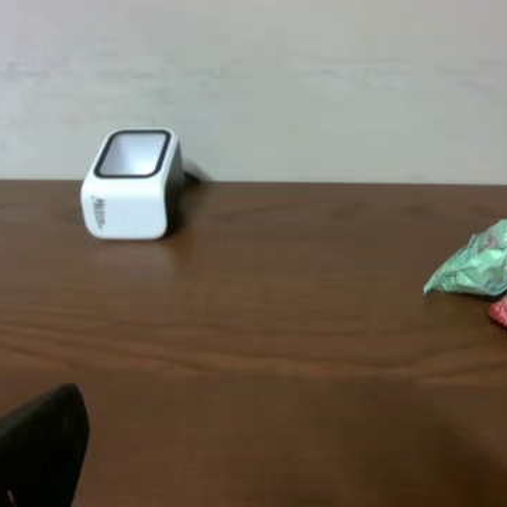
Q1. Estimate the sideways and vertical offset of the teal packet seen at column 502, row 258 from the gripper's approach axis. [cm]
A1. 16 cm right, 9 cm down

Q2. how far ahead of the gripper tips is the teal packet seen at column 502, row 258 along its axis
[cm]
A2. 27 cm

